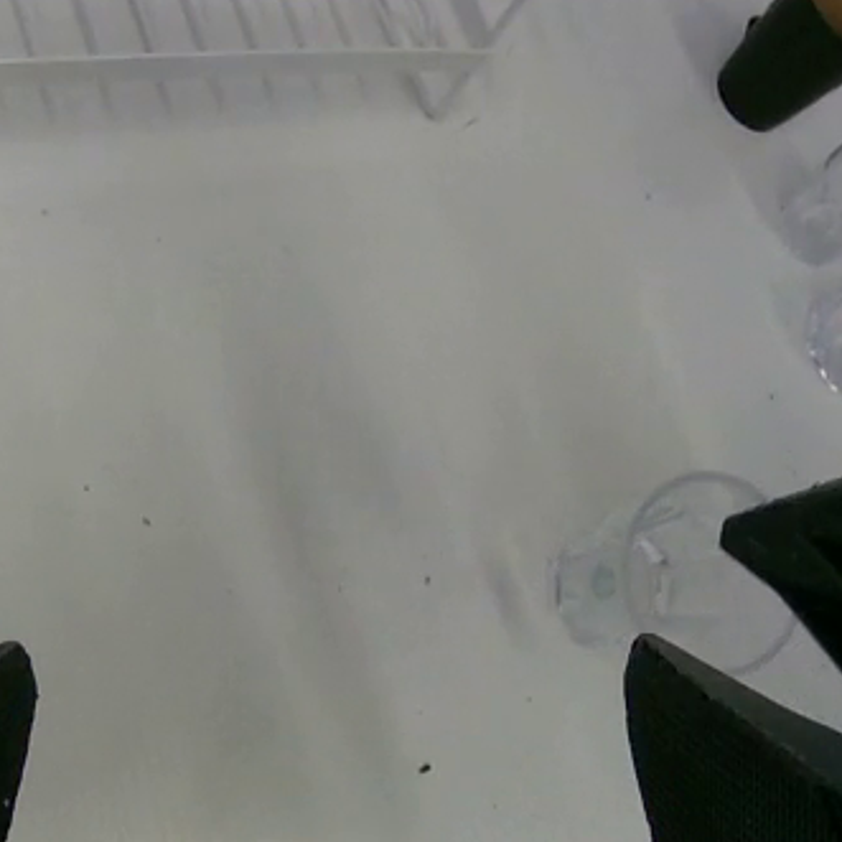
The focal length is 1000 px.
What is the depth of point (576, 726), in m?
0.43
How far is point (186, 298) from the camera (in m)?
0.42
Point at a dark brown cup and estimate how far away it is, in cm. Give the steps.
Pixel: (830, 24)
Edges: (768, 11), (840, 83)
Apparent size = √((840 - 768)² + (83 - 11)²) = 102 px
True size ≈ 5.7 cm
Depth = focal length · true size / apparent size = 1000 · 5.7 / 102 = 55.9 cm
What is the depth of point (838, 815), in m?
0.09
